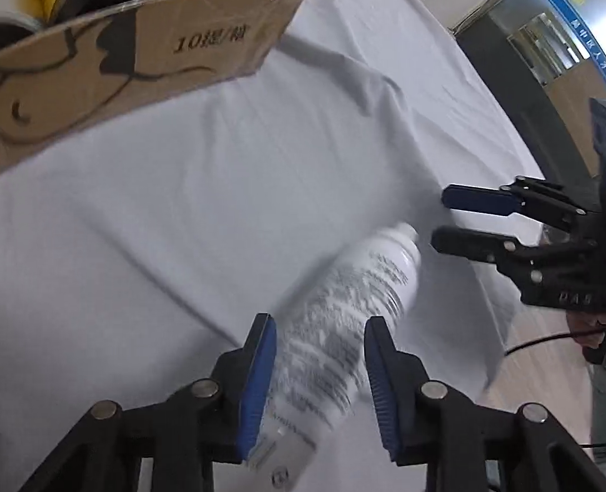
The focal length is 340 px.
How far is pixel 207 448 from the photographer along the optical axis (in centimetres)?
6.4

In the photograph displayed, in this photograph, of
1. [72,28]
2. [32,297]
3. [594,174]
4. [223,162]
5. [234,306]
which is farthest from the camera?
[594,174]

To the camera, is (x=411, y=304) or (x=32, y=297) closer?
(x=32, y=297)

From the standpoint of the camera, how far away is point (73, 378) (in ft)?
0.340

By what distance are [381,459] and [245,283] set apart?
118mm

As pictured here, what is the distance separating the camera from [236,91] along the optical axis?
189mm

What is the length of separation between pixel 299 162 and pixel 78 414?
171 mm

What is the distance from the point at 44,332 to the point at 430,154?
0.944 ft

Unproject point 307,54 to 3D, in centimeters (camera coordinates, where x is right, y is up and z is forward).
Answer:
(0.2, 14.7, 23.5)

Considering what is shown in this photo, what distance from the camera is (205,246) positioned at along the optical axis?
0.151 metres

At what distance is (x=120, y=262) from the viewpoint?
129 mm

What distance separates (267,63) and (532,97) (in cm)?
213.9

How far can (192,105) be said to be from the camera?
0.171 m

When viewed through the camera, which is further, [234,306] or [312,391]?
[234,306]

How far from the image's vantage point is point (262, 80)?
0.203m

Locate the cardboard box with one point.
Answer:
(216, 41)

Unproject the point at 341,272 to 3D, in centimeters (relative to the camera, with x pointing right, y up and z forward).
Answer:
(1.7, -1.2, 15.2)

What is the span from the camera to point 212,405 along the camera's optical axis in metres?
0.074
